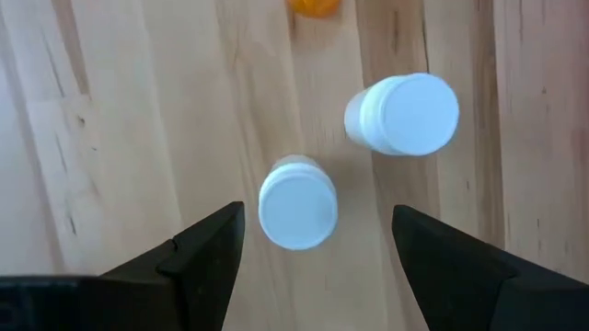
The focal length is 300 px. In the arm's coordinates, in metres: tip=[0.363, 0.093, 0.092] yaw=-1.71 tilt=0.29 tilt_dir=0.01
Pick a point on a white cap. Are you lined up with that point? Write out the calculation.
White cap: pixel (297, 210)
Where the gripper would land: (321, 208)
Gap right in the image ≈ -0.011 m
Gap up in the image ≈ -0.002 m
Image right, in the arm's axes = (cos(yaw), sin(yaw)) = (cos(-1.71), sin(-1.71)) = (-0.139, -0.990)
Image up, in the arm's axes = (-sin(yaw), cos(yaw)) = (0.990, -0.139)
Move = gap right * image right + gap up * image up = -0.011 * (-0.139, -0.990) + (-0.002) * (0.990, -0.139) = (0.000, 0.011) m
New position = tip + move = (0.363, 0.093) + (0.000, 0.011) = (0.363, 0.104) m
Distance to move = sqrt(0.000^2 + 0.011^2) = 0.011 m
Lined up (within 0.02 m)? 0.011 < 0.02, so yes
